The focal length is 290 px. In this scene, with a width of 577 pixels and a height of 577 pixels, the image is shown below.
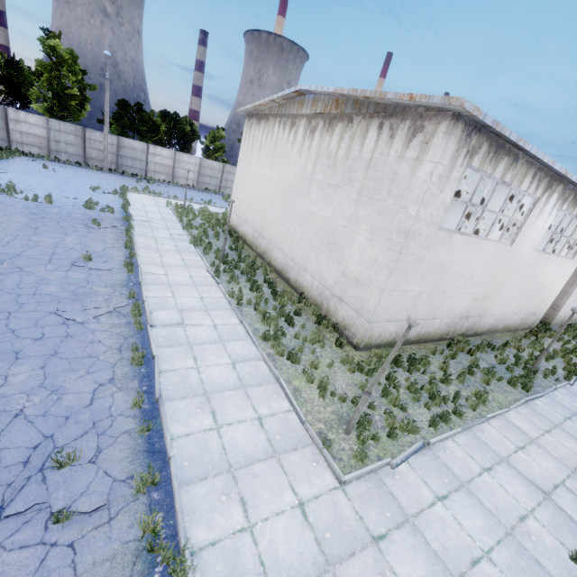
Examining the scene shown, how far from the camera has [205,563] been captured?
4.25m

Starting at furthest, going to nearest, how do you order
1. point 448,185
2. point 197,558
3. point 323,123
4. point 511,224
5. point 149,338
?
point 511,224 → point 323,123 → point 448,185 → point 149,338 → point 197,558

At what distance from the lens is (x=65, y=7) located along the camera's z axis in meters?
74.9

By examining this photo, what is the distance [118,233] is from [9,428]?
1215cm

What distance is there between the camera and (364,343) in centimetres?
1076

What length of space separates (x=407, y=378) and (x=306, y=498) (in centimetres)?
577

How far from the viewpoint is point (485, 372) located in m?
11.7

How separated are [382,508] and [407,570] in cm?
93

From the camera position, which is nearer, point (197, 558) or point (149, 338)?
point (197, 558)

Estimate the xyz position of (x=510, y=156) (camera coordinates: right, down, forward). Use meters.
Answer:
(7.45, -4.43, 9.67)

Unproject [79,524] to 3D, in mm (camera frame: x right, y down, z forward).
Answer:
(-3092, 3492, 4273)

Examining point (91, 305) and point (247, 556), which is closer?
point (247, 556)

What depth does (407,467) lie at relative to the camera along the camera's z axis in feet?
22.0

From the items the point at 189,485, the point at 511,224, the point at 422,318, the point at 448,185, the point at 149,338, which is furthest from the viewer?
the point at 511,224

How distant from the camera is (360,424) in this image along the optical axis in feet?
23.7

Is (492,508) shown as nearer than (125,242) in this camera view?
Yes

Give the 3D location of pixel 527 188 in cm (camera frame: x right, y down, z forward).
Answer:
(919, -383, 1108)

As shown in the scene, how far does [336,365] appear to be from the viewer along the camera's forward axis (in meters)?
9.64

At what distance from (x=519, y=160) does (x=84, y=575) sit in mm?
14874

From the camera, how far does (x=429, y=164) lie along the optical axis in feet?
27.7

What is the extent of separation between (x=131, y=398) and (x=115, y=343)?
209cm

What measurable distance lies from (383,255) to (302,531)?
7777mm

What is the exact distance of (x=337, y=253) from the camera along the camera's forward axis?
1179 centimetres
